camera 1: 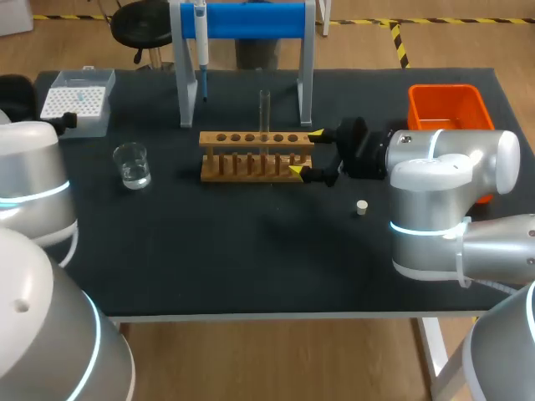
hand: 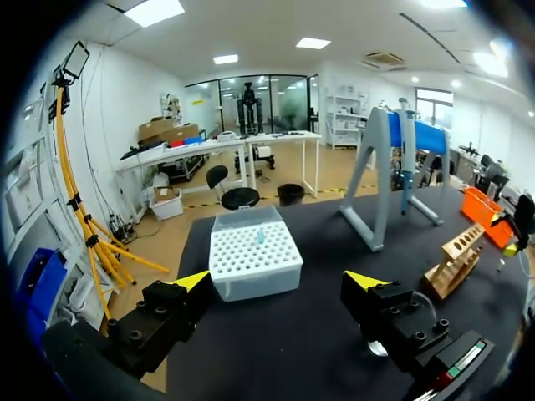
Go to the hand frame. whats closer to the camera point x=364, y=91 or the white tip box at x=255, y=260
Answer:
The white tip box at x=255, y=260.
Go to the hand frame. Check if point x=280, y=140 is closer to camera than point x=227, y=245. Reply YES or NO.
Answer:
NO.
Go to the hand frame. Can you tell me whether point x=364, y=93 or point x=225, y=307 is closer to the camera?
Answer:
Point x=225, y=307.
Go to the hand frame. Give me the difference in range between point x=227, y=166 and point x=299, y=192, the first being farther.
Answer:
1.61 m.
